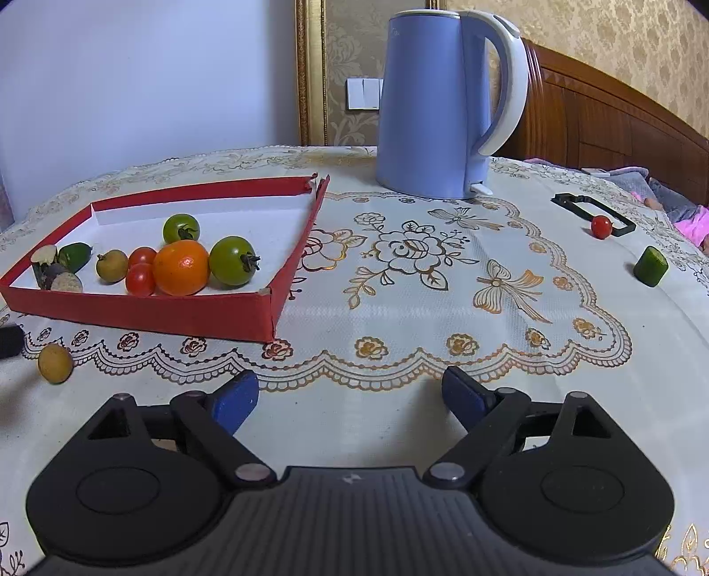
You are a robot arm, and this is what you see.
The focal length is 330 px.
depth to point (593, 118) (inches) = 31.7
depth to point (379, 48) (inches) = 27.5
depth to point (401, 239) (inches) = 11.1
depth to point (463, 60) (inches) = 10.9
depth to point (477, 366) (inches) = 6.6
